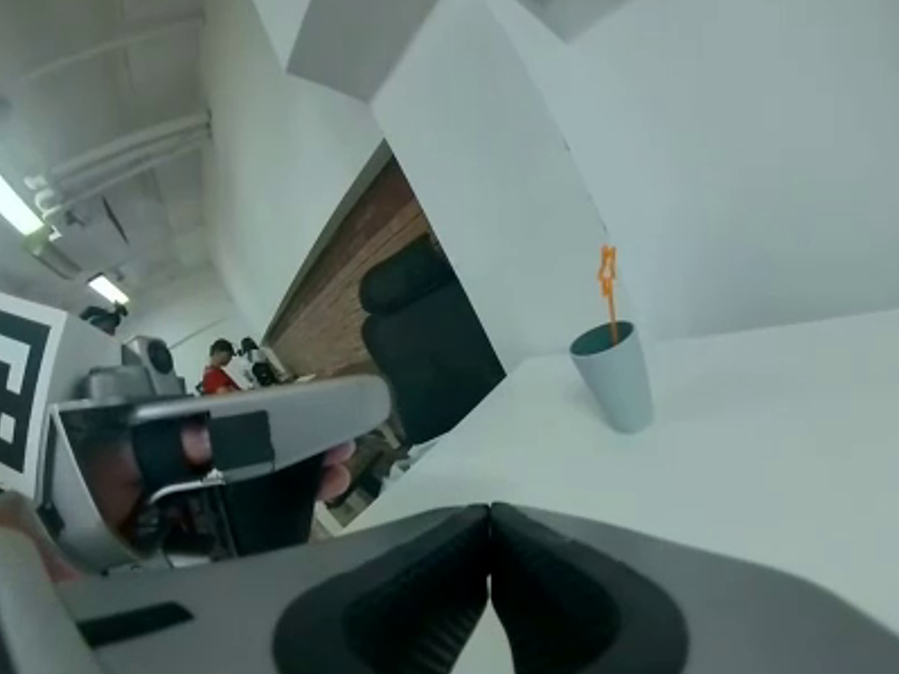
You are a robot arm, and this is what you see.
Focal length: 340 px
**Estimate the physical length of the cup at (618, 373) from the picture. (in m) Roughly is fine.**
0.13

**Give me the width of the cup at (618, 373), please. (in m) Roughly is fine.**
0.06

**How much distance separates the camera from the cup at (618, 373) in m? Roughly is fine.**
0.35

